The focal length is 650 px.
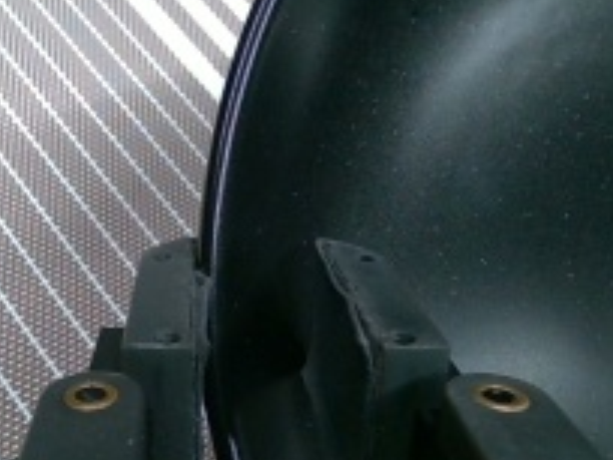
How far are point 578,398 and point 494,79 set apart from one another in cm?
6.9

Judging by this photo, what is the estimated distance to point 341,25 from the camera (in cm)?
11.7

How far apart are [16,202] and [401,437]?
5.86 inches

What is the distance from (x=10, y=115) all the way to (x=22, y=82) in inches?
0.63

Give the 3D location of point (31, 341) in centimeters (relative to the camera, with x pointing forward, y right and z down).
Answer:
(16.5, -7.4, 3.0)

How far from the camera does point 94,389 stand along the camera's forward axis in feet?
0.22

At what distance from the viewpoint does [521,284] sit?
0.471ft

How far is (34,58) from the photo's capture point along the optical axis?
22.0 cm

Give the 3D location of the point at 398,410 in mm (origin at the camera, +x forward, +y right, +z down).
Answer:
(77, 10, 21)

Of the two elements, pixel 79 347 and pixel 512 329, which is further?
pixel 79 347

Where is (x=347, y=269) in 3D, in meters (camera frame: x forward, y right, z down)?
(0.094, 0.005, 0.006)

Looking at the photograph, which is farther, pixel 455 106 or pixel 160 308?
pixel 455 106

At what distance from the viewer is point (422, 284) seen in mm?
129

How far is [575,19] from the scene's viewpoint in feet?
0.50

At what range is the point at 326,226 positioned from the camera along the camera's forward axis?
0.12 metres

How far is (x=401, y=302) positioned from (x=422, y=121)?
0.186ft

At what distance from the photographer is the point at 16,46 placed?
0.22 metres

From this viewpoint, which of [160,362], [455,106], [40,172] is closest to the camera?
[160,362]

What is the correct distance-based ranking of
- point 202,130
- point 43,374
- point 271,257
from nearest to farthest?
point 271,257 → point 43,374 → point 202,130

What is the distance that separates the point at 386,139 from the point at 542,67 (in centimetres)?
4.5

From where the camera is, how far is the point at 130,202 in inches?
8.12

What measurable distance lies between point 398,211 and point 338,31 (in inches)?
1.38
